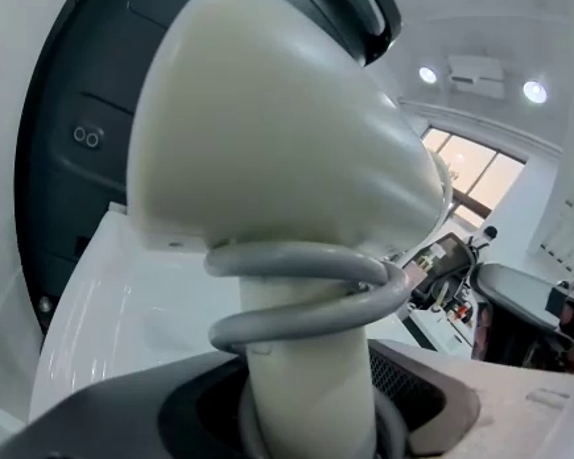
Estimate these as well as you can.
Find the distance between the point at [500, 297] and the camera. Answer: Close to 9 cm.
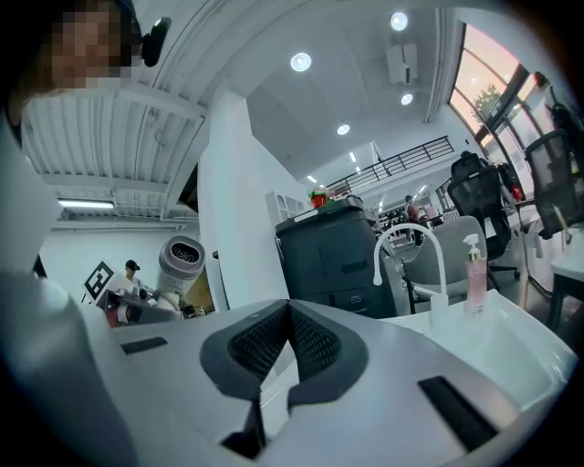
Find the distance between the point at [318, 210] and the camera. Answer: Close to 65 cm.
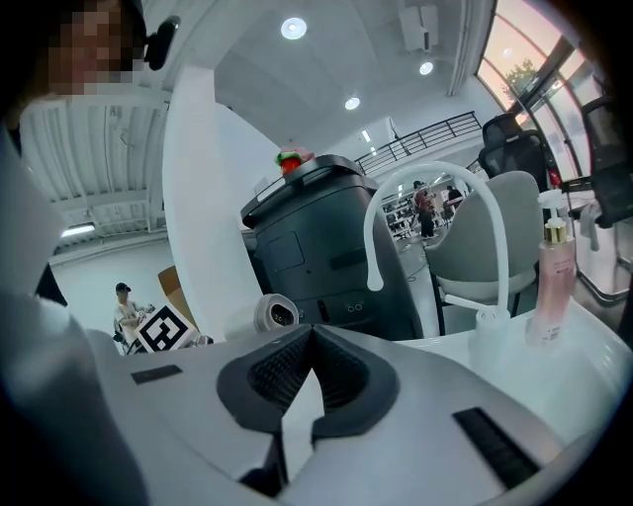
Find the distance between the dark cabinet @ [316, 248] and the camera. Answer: Close to 50 cm.
